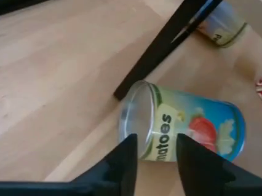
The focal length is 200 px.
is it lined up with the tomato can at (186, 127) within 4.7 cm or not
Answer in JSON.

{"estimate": true}

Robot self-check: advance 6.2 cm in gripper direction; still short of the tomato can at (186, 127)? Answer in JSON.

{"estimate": false}

